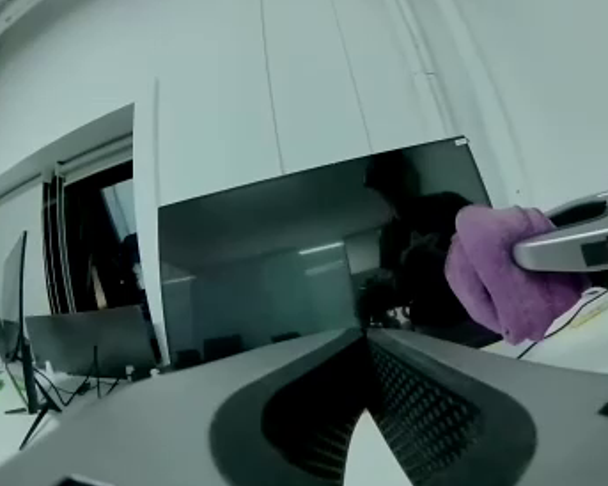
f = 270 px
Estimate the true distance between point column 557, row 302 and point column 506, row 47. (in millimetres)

954

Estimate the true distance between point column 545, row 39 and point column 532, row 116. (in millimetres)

257

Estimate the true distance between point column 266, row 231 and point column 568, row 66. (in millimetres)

923

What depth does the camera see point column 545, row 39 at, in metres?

0.441

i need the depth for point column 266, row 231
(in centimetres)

47.6

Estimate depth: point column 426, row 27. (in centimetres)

77.8

